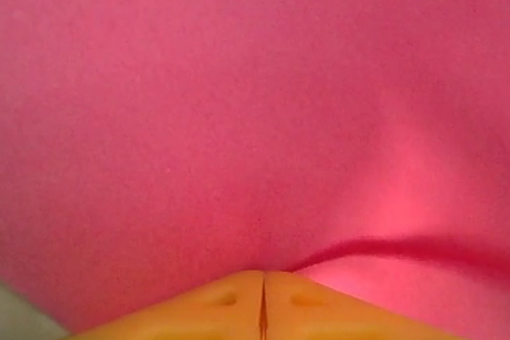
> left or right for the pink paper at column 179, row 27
Left
